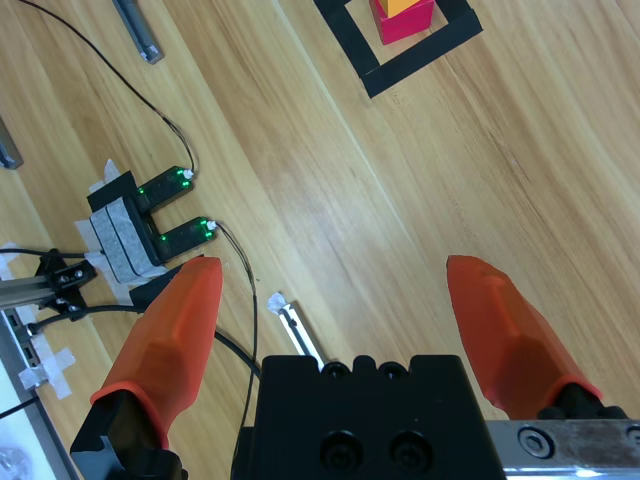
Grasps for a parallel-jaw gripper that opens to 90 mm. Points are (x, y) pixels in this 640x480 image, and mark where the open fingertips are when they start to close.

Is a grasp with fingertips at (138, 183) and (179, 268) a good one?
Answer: Yes

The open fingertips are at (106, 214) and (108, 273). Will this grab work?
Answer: No

